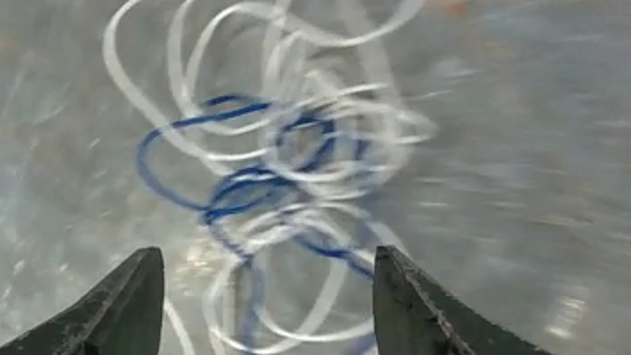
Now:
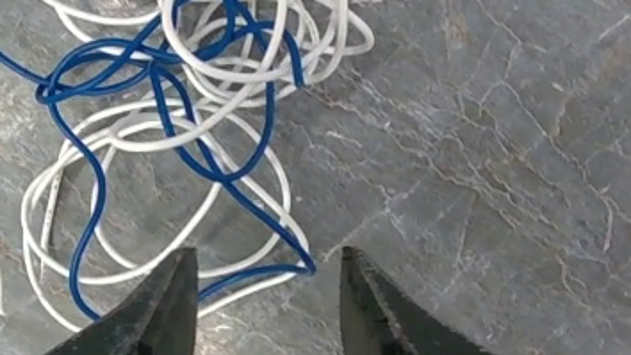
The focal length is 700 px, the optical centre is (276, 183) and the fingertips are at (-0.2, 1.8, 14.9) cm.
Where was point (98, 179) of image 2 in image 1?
[251, 272]
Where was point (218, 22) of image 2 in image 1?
[321, 139]
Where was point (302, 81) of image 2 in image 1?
[388, 168]
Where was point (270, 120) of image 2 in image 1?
[370, 203]
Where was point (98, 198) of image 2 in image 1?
[254, 287]
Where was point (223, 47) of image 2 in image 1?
[323, 157]
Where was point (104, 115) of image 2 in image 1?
[252, 225]
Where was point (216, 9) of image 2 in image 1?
[318, 130]
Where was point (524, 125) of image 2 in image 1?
[592, 163]
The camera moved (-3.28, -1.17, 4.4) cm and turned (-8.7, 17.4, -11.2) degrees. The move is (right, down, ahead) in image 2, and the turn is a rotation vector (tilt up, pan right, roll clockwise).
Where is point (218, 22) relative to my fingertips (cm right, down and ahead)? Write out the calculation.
Match in image 1: (321, 139)
Lens distortion: small
Corrected for the turn = (321, 139) rotated by (8.7, -17.4, 11.2) degrees = (124, 16)
Parallax in x = 124 − 218 = -94 px
Pixels from centre = 124 − 276 = -152 px
Depth = (focal length × move right − pixels from centre × move ahead) ÷ parallax = (700 × (-3.28) − (-152) × 4.4) ÷ (-94) = (-2296 − (-668.8)) ÷ (-94) = -1627.2 ÷ (-94) = 17.3 cm
Right of the camera = (x − centre x) × depth ÷ focal length = (218 − 276) × 17.3 ÷ 700 = -1.4 cm
Down from the camera = (y − centre y) × depth ÷ focal length = (22 − 183) × 17.3 ÷ 700 = -4.0 cm
From the fingertips = (right, down, depth) − fingertips = (-1.4, -4.0, 17.3) − (-0.2, 1.8, 14.9) = (-1.2, -5.8, 2.4) cm
Between the fingers? no
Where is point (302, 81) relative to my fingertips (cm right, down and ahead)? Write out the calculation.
Match in image 1: (388, 168)
Lens distortion: small
Corrected for the turn = (388, 168) rotated by (8.7, -17.4, 11.2) degrees = (186, 62)
Parallax in x = 186 − 302 = -116 px
Pixels from centre = 186 − 276 = -90 px
Depth = (focal length × move right − pixels from centre × move ahead) ÷ parallax = (700 × (-3.28) − (-90) × 4.4) ÷ (-116) = (-2296 − (-396)) ÷ (-116) = -1900 ÷ (-116) = 16.4 cm
Right of the camera = (x − centre x) × depth ÷ focal length = (302 − 276) × 16.4 ÷ 700 = 0.6 cm
Down from the camera = (y − centre y) × depth ÷ focal length = (81 − 183) × 16.4 ÷ 700 = -2.4 cm
From the fingertips = (right, down, depth) − fingertips = (0.6, -2.4, 16.4) − (-0.2, 1.8, 14.9) = (0.8, -4.2, 1.5) cm
Between the fingers? no
